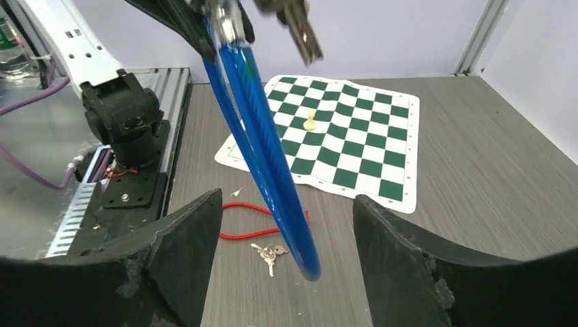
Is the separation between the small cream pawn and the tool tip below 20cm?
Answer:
No
